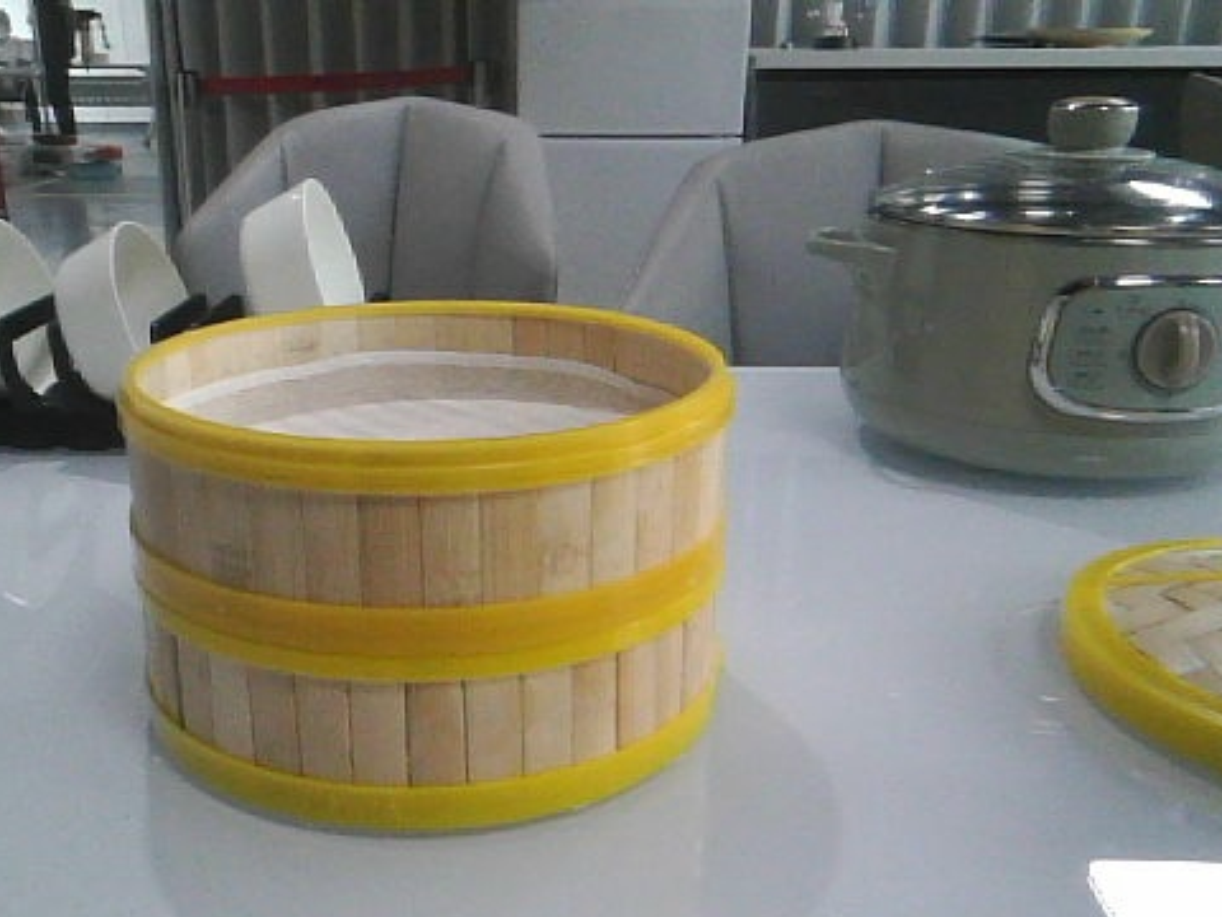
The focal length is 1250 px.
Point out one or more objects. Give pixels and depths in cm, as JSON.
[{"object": "woven bamboo steamer lid", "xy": [1220, 650], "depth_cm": 45.6}, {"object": "glass pot lid", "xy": [1090, 177], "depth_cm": 69.9}, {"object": "grey-green electric cooking pot", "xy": [1001, 357], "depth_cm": 65.9}]
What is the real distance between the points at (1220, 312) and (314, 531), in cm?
50.1
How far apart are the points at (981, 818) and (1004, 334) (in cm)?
33.9
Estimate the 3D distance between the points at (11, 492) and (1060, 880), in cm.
59.1
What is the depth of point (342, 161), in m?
1.579
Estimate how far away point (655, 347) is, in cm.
50.7
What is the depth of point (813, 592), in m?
0.575
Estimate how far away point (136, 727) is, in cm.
47.0
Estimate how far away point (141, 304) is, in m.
0.828
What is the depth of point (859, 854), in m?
0.396
